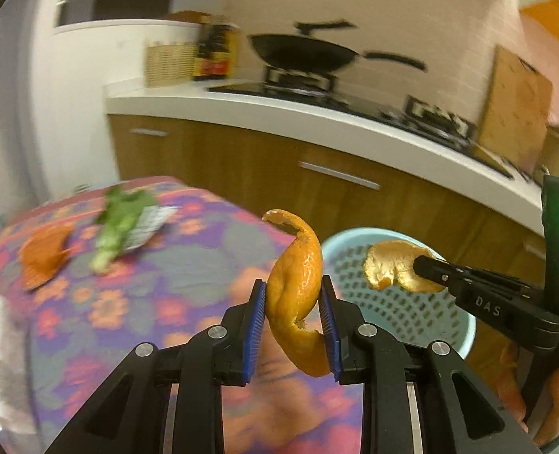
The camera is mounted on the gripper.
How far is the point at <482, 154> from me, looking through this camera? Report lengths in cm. 41.1cm
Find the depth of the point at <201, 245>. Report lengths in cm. 25.2cm
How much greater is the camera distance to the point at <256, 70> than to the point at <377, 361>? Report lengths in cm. 80.9cm
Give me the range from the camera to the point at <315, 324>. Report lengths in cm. 18.9cm
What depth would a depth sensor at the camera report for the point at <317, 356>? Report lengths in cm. 10.2cm
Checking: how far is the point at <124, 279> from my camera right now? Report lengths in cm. 20.4cm
